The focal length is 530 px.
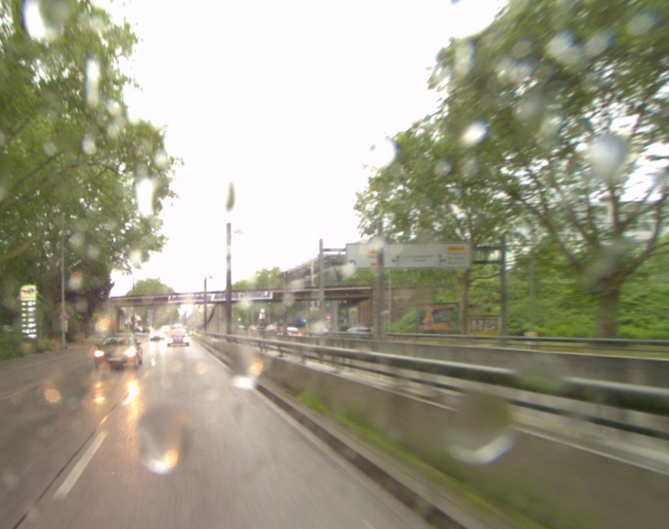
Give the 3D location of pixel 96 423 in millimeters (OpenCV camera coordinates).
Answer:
(-4149, 2759, 8465)

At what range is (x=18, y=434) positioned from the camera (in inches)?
293

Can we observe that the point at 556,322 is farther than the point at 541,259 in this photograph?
Yes

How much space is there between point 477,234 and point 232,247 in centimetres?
2361

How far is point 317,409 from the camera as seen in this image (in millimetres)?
8641

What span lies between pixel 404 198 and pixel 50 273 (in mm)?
35844

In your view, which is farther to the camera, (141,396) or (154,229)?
(154,229)

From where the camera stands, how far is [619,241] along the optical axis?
36.1 m

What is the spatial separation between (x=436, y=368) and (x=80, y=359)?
16.1 meters

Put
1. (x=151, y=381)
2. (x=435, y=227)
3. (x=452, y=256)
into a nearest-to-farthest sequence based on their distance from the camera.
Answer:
(x=151, y=381) < (x=452, y=256) < (x=435, y=227)

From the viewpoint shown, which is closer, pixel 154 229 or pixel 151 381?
pixel 151 381

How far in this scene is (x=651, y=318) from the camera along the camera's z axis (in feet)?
179

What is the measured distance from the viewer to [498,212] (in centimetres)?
5001

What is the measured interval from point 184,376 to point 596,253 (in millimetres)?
30848

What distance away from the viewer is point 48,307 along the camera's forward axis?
47.8 meters

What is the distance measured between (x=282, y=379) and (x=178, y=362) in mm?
11811

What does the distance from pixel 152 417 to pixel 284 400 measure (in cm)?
262

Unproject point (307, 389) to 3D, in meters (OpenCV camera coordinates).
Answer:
(-0.56, 2.32, 10.01)

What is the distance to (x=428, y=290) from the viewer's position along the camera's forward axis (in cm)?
5560

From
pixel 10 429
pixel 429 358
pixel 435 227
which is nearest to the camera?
pixel 10 429

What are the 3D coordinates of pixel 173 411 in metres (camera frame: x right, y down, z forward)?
(-3.12, 2.85, 9.82)

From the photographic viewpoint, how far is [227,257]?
2715cm

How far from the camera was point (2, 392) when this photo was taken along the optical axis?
11.7 metres
